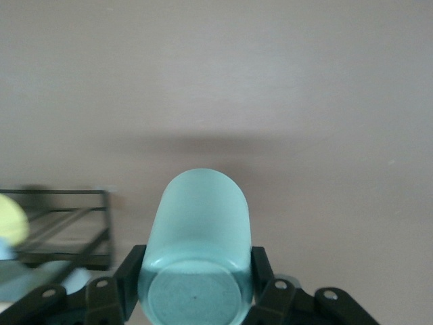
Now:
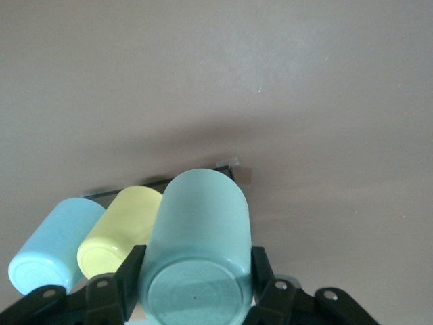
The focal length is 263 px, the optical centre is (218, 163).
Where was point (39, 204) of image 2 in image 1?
out of view
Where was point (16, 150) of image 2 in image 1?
out of view
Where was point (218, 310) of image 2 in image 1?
moved
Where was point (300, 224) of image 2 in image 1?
hidden
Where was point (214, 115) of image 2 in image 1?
[100, 144]
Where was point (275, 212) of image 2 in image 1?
[142, 240]
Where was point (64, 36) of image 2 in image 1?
out of view
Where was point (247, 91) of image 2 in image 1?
[132, 131]
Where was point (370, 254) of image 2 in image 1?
hidden
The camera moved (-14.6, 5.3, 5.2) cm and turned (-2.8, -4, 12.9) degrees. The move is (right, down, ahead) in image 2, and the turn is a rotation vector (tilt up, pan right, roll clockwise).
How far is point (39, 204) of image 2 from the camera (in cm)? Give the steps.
Match in image 1: out of view, so can't triangulate
Depth ≈ 39.0 cm
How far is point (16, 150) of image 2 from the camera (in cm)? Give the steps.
Match in image 1: out of view, so can't triangulate
Depth ≈ 37.0 cm
